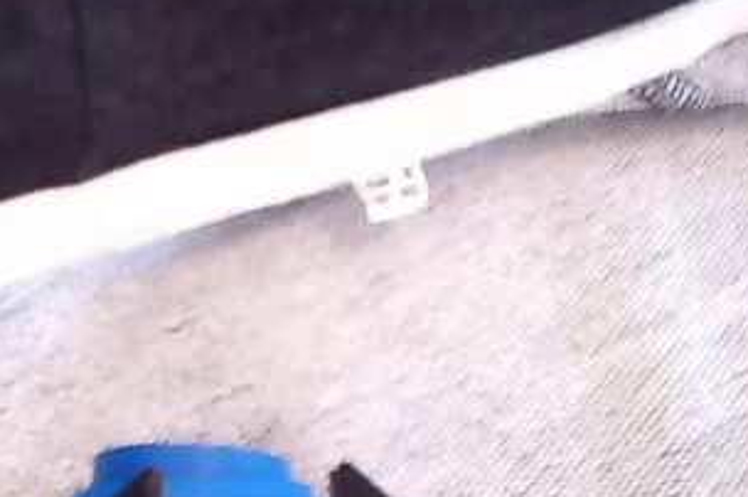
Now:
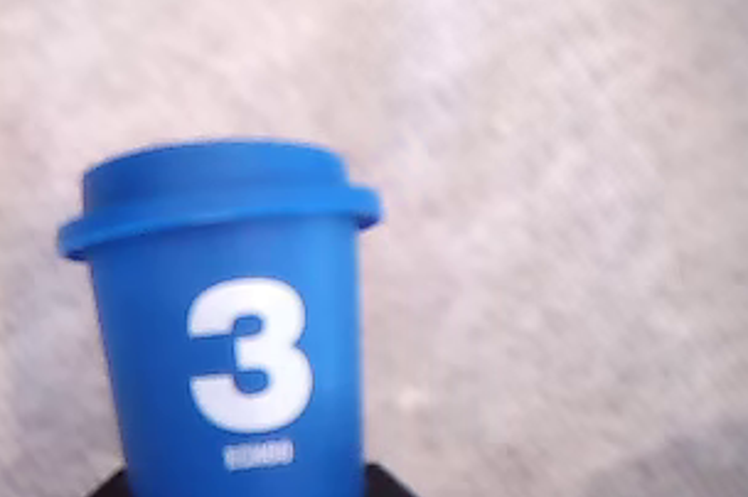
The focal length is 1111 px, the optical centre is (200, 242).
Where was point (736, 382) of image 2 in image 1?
out of view
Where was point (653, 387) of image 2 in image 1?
out of view
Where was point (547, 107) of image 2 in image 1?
out of view
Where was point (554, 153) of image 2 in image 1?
out of view
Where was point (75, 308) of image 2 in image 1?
out of view
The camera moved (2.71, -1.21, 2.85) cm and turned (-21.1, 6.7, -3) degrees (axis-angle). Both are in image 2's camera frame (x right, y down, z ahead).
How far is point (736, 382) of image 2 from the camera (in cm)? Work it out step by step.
Same point in image 1: out of view, so can't triangulate
Depth by eye ≈ 17.5 cm
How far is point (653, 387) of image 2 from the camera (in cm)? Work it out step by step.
Same point in image 1: out of view, so can't triangulate
Depth by eye ≈ 17.3 cm
